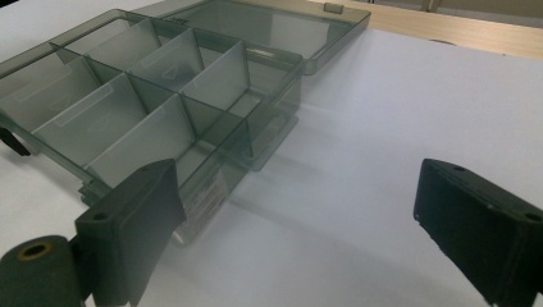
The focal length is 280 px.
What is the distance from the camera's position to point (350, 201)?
0.15m

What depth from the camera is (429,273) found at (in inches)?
4.97

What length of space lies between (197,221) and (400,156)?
12.3cm

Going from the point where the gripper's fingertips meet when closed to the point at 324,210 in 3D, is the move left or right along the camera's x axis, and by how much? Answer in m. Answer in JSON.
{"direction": "right", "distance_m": 0.020}

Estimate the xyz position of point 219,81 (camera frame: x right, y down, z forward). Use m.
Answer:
(-0.035, -0.049, 0.188)

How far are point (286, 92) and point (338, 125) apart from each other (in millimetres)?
47

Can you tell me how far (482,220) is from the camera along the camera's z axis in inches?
2.69

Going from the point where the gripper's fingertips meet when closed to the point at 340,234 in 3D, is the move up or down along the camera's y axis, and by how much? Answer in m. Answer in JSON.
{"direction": "down", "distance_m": 0.035}

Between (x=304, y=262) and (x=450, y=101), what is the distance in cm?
15.5

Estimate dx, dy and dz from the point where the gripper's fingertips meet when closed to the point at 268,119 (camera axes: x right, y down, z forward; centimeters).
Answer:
(-1.0, -2.5, 4.1)

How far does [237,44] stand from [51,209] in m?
0.15

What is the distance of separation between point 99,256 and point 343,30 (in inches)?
10.72

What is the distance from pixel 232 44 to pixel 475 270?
7.22 inches

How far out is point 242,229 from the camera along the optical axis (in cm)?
14.7

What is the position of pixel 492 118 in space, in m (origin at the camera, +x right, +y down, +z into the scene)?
(0.146, -0.023, 0.183)

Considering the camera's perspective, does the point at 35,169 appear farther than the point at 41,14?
No

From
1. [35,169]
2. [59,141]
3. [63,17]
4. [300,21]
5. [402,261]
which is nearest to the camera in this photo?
[402,261]

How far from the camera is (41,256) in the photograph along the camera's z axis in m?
0.05

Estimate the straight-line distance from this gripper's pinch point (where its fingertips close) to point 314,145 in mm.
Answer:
72

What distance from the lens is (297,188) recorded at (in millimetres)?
161

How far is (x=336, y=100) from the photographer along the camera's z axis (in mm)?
206

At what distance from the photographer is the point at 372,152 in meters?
0.17

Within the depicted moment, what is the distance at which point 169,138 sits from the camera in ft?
0.54

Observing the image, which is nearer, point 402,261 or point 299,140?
point 402,261

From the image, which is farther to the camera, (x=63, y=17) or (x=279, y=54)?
(x=63, y=17)

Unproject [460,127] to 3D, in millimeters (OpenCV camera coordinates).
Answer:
(123, -17, 180)

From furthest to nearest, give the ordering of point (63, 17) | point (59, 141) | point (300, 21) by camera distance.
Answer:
1. point (63, 17)
2. point (300, 21)
3. point (59, 141)
